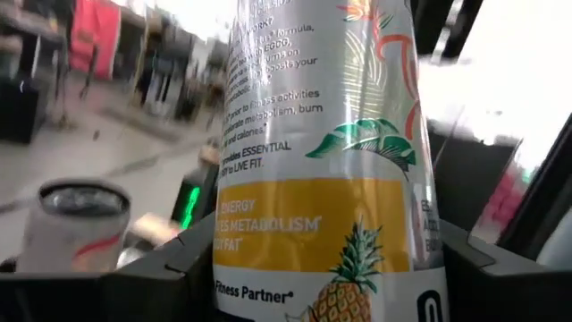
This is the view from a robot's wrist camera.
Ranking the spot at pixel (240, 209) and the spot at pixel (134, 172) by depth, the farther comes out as the spot at pixel (134, 172).
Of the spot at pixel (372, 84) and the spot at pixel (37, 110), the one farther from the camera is the spot at pixel (37, 110).
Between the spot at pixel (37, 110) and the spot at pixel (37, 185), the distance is 91 centimeters.
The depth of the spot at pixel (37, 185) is 222 centimeters.
